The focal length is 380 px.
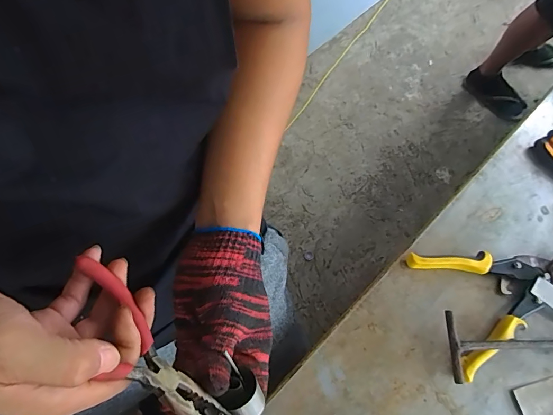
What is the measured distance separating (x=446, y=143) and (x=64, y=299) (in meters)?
1.509

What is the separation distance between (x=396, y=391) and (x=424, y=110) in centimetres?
134.8

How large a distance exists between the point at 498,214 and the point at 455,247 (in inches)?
3.61

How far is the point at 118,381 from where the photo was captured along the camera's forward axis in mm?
231

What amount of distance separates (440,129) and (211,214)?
1.426 meters

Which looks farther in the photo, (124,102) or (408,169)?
(408,169)

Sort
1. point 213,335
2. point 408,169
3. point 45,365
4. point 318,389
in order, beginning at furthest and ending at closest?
point 408,169
point 318,389
point 213,335
point 45,365

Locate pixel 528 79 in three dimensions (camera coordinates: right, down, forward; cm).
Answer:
(104.2, -52.6, 163.3)

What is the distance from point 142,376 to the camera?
0.236 meters

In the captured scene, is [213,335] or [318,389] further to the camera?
[318,389]

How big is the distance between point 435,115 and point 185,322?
4.911ft

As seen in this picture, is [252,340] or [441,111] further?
[441,111]

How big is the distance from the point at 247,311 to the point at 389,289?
0.865 feet

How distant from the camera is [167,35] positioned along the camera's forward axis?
21.6 centimetres

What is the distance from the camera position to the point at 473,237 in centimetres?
53.1

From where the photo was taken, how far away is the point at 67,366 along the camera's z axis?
0.618ft

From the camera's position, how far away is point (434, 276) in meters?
0.506

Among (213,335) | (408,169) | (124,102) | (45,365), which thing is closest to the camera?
(45,365)

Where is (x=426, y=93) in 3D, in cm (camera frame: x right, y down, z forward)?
(61.7, -46.6, 161.4)

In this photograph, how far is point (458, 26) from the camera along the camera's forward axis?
1.772m

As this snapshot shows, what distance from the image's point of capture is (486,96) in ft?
5.403

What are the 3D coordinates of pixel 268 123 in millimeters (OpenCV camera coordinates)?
(-8, -76, 352)

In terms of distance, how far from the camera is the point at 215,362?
0.271 meters
